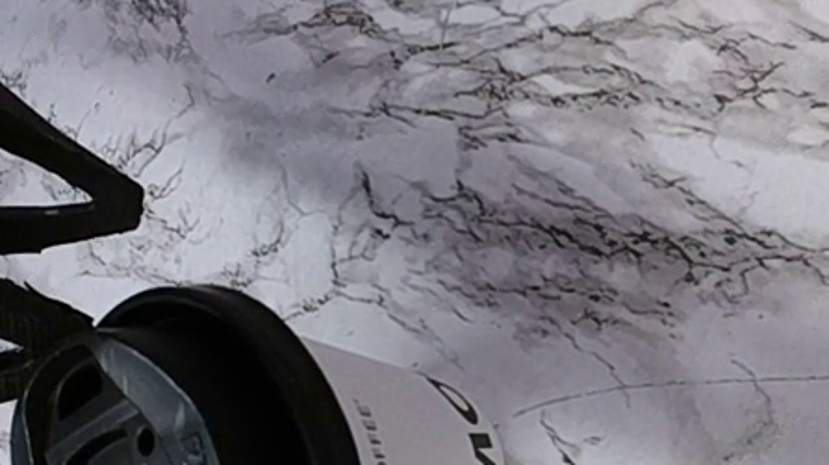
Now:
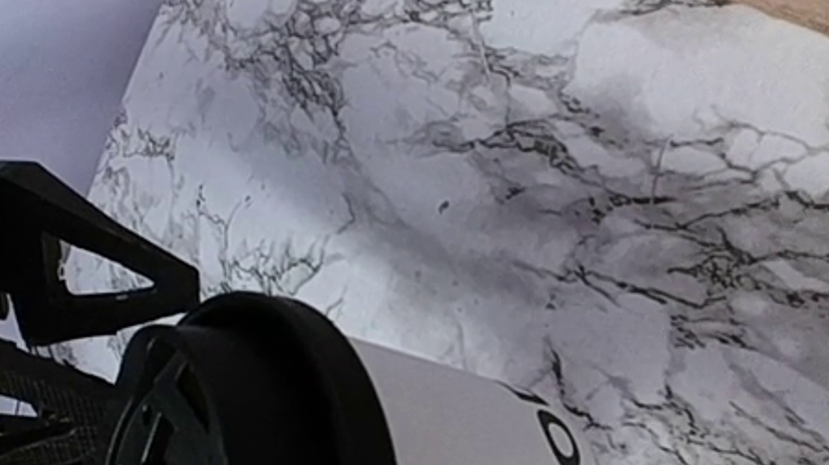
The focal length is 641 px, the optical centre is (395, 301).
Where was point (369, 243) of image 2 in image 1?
[206, 119]
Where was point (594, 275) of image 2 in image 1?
[395, 107]
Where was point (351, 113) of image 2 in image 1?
[192, 19]
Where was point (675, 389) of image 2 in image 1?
[465, 182]
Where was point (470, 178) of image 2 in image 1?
[293, 52]
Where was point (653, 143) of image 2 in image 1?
[443, 6]
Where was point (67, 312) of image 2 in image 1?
moved
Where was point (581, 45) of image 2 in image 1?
out of view
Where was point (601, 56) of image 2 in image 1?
out of view
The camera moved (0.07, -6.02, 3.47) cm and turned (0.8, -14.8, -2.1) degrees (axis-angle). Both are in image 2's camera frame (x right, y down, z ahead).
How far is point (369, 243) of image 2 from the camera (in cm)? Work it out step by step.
Match in image 1: (206, 119)
Lens distortion: too large to triangulate
Depth ≈ 26.7 cm
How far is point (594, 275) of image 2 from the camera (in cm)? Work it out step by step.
Match in image 1: (395, 107)
Lens distortion: small
With the camera's turn undone = (395, 107) rotated by (-0.8, 14.8, 2.1) degrees = (571, 113)
Disparity in y = 113 − 275 = -162 px
Pixels from centre = 113 − 301 = -188 px
Depth = (focal length × move down − pixels from centre × move ahead) ÷ disparity = (641 × (-6.02) − (-188) × 3.47) ÷ (-162) = (-3858.82 − (-652.36)) ÷ (-162) = -3206.46 ÷ (-162) = 19.8 cm
